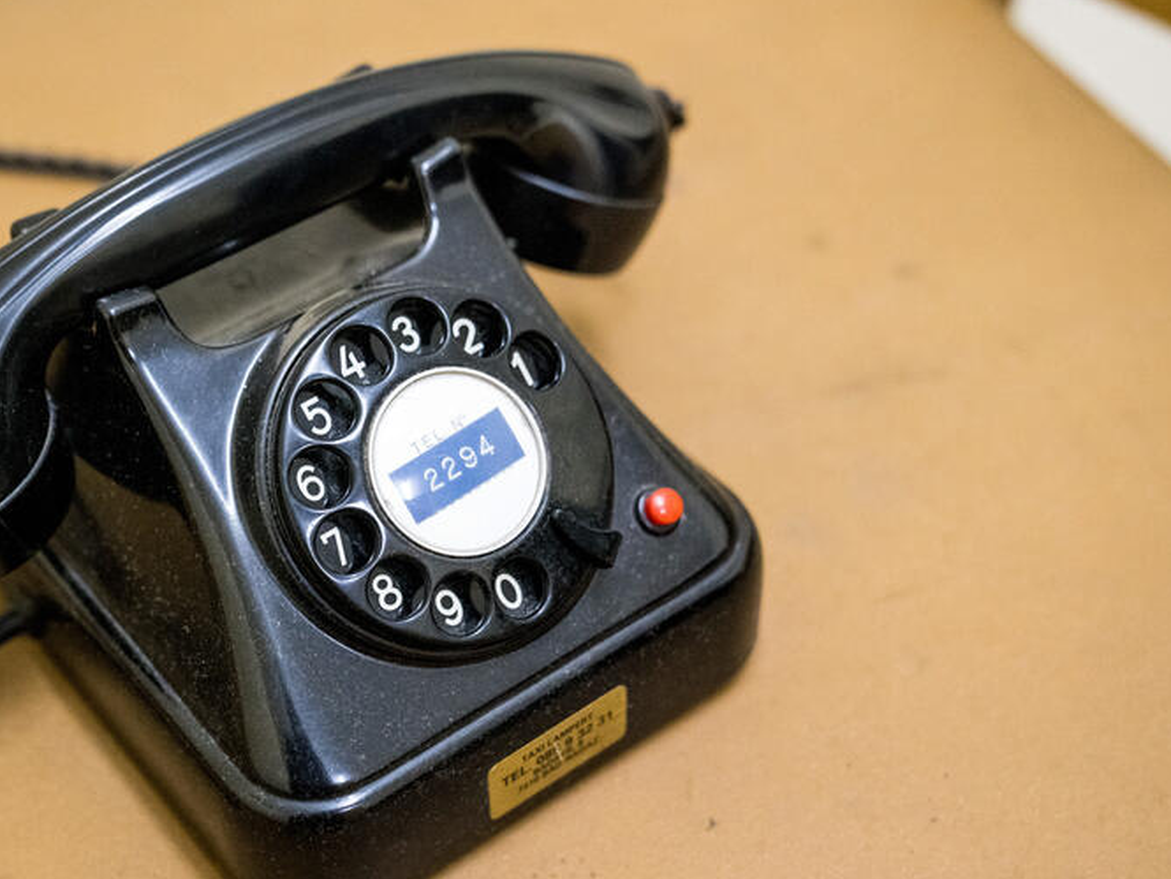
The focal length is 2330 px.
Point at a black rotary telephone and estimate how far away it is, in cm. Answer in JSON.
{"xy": [316, 469], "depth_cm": 50.5}
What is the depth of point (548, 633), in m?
0.510
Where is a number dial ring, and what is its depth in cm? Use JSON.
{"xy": [393, 545], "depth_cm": 50.0}
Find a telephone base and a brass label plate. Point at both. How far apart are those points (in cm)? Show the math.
Telephone base: pixel (434, 775), depth ≈ 49.3 cm
Brass label plate: pixel (557, 751), depth ≈ 51.5 cm
Difference across the image ≈ 2.8 cm
Depth difference = 51.5 − 49.3 = 2.2 cm
Distance = √(difference across the image² + depth difference²) = √(2.8² + 2.2²) = 3.6 cm
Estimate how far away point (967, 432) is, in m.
0.609
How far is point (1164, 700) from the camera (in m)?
0.540
